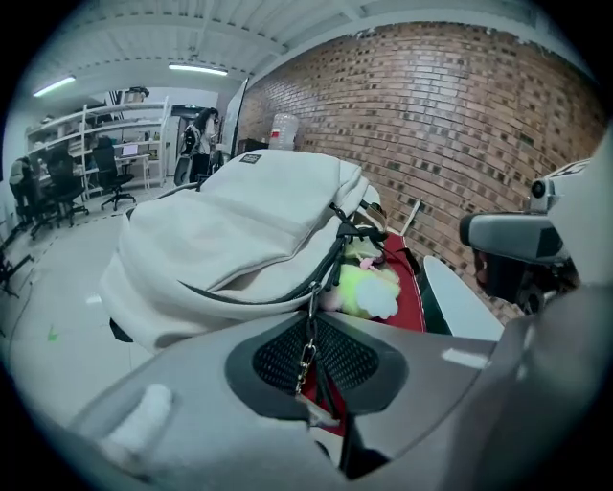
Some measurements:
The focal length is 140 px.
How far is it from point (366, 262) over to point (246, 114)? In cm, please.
about 372.8 centimeters
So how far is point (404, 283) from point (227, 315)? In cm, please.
about 26.4 centimeters
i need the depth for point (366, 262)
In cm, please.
about 15.1 centimeters
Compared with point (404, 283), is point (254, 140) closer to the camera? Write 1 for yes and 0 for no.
0
